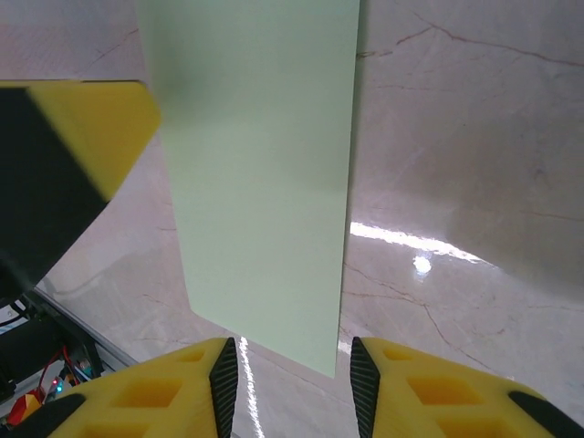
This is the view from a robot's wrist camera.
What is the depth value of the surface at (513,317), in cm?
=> 10.7 cm
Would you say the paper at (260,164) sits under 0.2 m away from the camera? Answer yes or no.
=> Yes
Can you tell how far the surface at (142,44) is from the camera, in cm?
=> 16.5 cm
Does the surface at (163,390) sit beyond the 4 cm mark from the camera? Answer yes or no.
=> Yes
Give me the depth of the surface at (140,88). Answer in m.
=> 0.119 m
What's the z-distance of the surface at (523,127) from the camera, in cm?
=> 8.8 cm
